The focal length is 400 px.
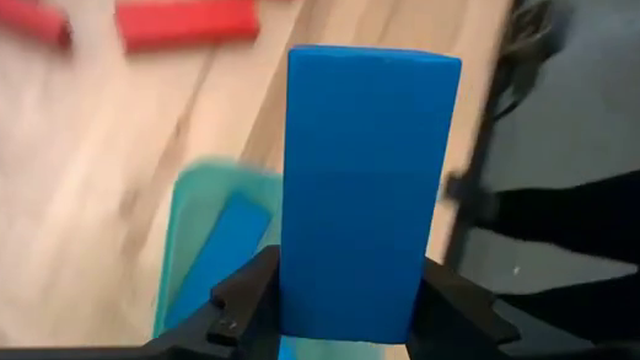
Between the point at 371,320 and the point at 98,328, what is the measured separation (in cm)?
20.9

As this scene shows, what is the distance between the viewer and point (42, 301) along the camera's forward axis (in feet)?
0.712

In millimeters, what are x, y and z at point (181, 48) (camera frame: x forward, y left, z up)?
(269, 94, 89)

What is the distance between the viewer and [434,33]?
1.188ft

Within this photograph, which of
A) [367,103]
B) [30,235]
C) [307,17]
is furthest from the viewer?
[307,17]

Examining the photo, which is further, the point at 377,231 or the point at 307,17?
the point at 307,17

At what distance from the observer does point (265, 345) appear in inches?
2.97

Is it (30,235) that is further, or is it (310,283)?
(30,235)

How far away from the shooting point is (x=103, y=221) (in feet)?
0.774

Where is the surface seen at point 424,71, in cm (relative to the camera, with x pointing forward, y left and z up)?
(7.2, -1.8, 1.9)

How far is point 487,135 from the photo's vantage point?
37.2 cm

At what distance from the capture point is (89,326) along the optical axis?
22.5 cm

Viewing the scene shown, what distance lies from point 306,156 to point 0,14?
234 mm

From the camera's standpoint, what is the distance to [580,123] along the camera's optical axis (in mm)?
1695

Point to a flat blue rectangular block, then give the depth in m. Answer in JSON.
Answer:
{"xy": [365, 189], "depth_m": 0.078}

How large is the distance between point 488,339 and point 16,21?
0.272m

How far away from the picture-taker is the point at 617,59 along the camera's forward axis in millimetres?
1850

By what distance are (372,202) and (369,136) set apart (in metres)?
0.013
